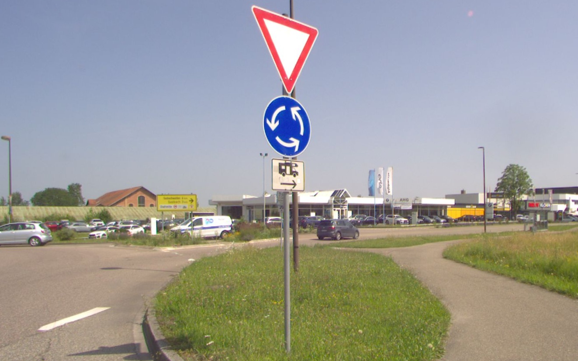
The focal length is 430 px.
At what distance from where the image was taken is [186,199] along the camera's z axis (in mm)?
26999

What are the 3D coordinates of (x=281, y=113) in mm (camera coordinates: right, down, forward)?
(-67, -632, 4337)

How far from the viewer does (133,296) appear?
28.7 ft

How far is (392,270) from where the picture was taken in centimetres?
1152

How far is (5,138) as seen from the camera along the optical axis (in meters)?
36.4

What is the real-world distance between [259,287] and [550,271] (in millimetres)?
7411

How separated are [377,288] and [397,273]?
248 cm

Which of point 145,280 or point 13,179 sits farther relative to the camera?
point 13,179

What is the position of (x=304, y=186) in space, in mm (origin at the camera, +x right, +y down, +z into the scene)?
(171, 63, 4523)

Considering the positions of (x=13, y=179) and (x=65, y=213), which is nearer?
(x=13, y=179)

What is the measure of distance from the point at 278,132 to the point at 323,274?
6.13 meters

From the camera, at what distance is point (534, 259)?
11.4 m

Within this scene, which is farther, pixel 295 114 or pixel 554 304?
pixel 554 304

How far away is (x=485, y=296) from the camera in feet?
26.9

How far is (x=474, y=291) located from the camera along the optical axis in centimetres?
878

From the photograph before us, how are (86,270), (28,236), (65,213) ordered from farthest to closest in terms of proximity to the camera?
(65,213), (28,236), (86,270)

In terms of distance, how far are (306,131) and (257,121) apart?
52 cm

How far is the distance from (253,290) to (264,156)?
156ft

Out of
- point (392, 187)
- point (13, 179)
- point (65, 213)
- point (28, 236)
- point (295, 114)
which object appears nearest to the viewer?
point (295, 114)

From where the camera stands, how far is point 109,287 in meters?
9.73

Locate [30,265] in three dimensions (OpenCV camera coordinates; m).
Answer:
(-8.15, 2.61, 14.26)

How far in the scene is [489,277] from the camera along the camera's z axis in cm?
1083

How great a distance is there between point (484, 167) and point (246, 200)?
4674 cm
